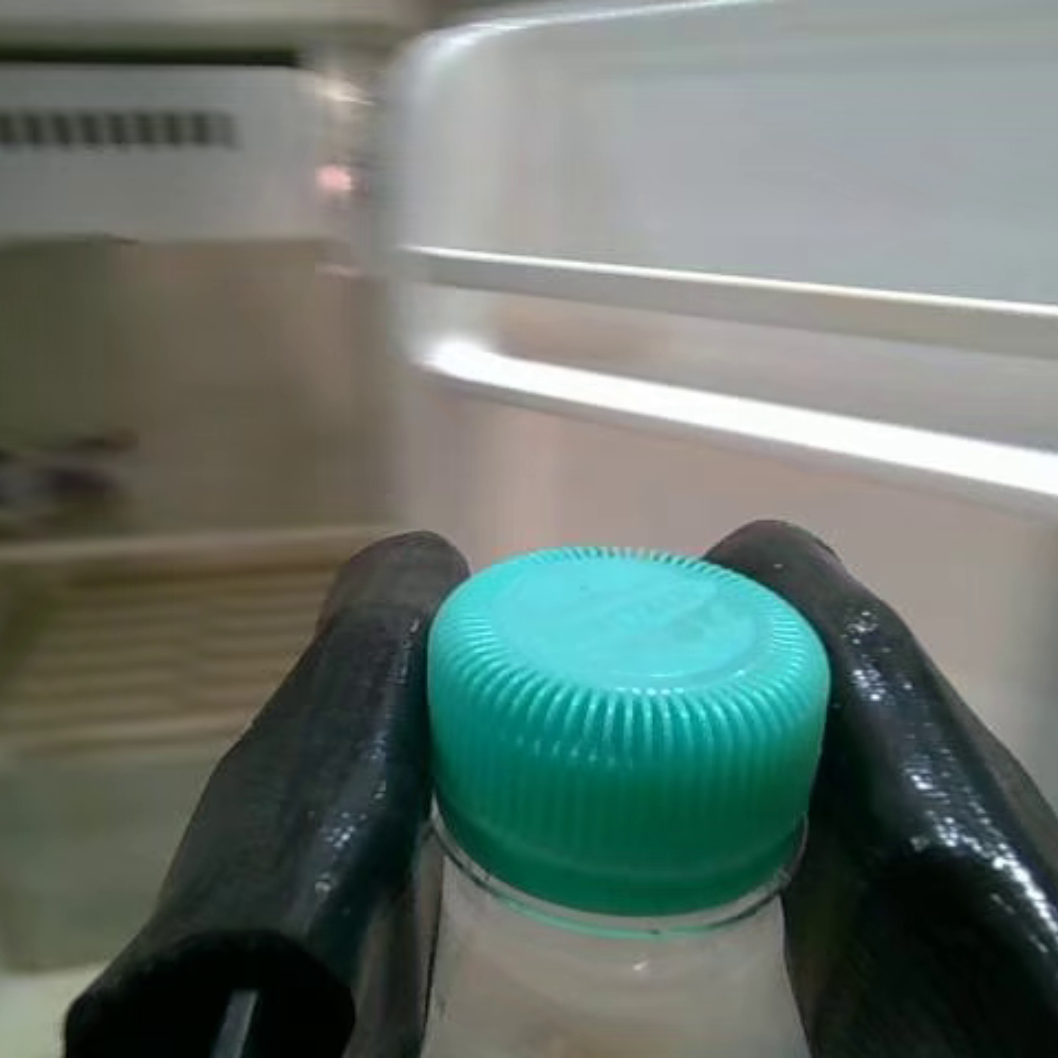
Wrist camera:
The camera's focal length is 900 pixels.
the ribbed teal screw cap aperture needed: 2.8 cm
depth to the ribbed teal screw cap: 6.0 cm
